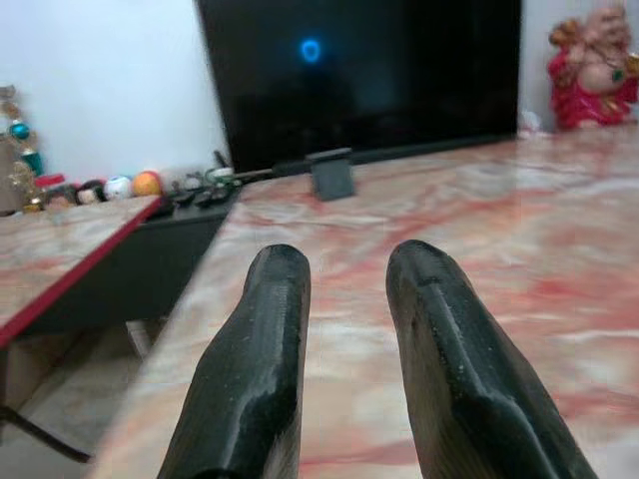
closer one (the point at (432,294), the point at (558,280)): The point at (432,294).
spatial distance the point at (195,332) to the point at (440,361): 335 mm.
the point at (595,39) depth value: 1313 mm.
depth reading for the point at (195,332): 364 mm.
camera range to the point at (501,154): 816 mm.
